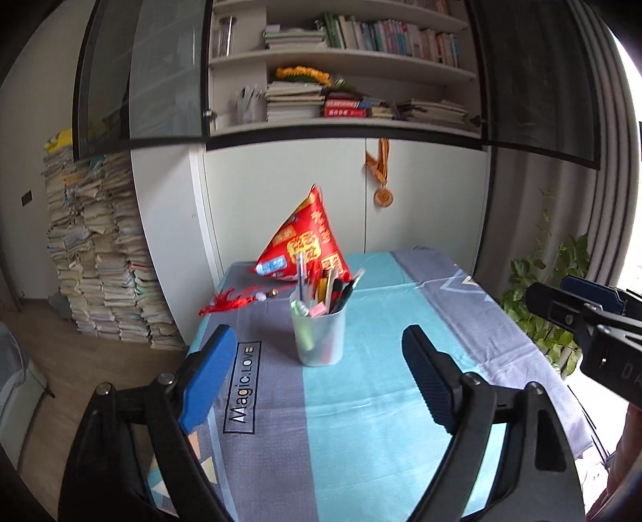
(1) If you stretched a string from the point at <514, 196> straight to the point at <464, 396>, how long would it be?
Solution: 101.0 cm
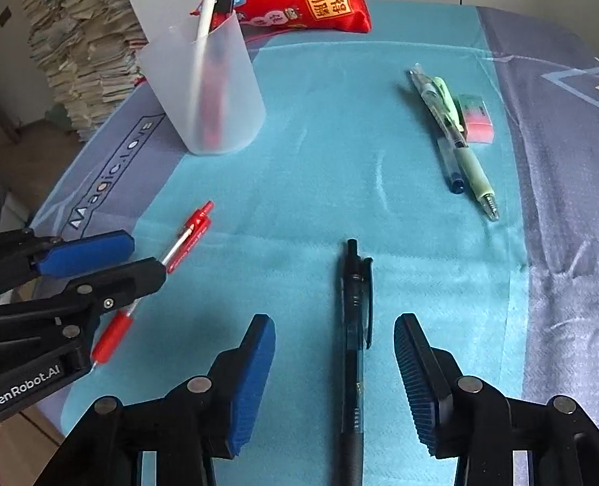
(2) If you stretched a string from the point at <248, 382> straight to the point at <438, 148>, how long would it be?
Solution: 18.7 cm
